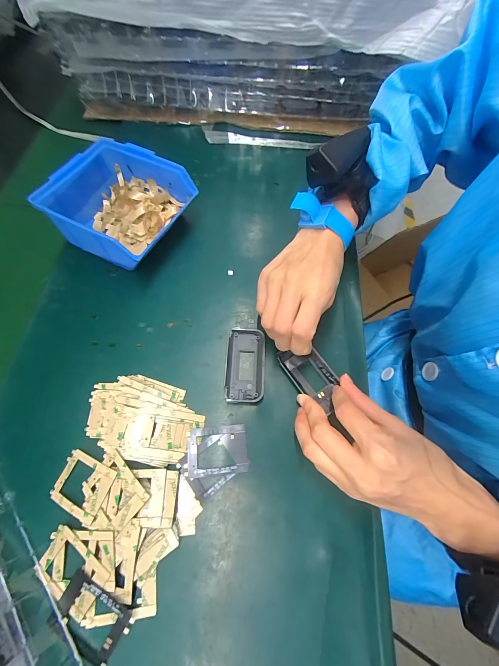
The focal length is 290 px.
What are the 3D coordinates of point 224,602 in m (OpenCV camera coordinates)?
(-0.019, 0.202, 0.215)

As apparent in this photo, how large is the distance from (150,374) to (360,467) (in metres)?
0.202

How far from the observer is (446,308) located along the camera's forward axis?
28.9cm

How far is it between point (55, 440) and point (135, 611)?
5.86 inches

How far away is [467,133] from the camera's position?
0.846 feet

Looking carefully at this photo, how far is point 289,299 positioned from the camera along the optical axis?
0.819ft

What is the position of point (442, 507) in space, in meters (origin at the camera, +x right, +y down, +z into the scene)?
(0.137, 0.124, 0.203)

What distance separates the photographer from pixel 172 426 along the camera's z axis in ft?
0.849

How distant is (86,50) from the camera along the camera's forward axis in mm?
396

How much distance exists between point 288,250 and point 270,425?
0.560ft

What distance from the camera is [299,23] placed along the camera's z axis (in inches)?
13.27

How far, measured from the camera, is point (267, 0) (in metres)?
0.325

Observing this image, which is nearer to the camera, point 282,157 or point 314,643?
point 314,643

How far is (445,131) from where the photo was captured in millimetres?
266

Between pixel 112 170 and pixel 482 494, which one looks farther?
pixel 112 170

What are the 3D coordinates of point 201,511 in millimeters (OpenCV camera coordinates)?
(-40, 147, 237)

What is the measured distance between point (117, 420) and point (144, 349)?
0.075 m

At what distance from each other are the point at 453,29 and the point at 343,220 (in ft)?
0.866

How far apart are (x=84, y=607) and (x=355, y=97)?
0.656 meters

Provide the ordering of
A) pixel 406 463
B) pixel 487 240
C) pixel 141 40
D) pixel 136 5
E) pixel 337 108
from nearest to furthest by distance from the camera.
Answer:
pixel 406 463 < pixel 487 240 < pixel 136 5 < pixel 141 40 < pixel 337 108

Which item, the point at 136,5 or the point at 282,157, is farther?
the point at 282,157

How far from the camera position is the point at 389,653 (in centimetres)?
20.1

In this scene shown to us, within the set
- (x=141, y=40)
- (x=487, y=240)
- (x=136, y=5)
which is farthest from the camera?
(x=141, y=40)
